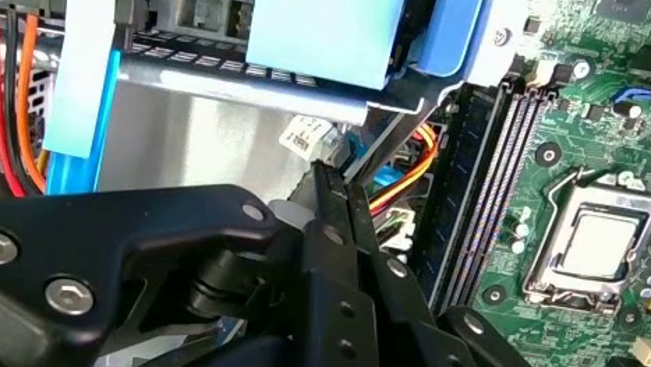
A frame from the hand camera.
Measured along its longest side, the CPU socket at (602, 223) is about 2.8 inches.
